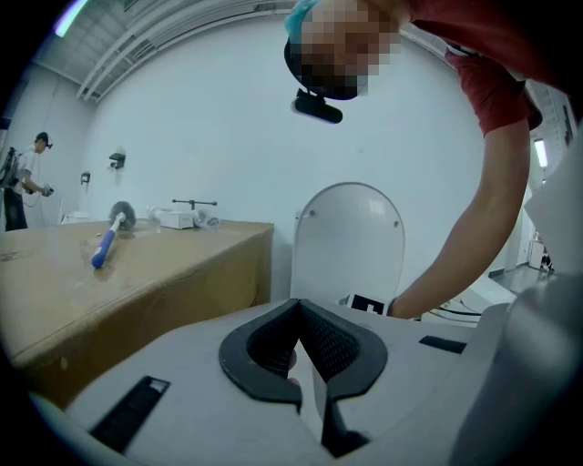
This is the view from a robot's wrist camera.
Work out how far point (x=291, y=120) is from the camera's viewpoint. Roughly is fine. Looks like 55 cm.
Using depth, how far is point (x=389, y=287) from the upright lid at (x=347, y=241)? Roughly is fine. ~21 cm
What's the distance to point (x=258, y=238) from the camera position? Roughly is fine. Maybe 37 cm.
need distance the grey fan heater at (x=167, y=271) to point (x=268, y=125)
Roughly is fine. I can't find the grey fan heater in this picture.
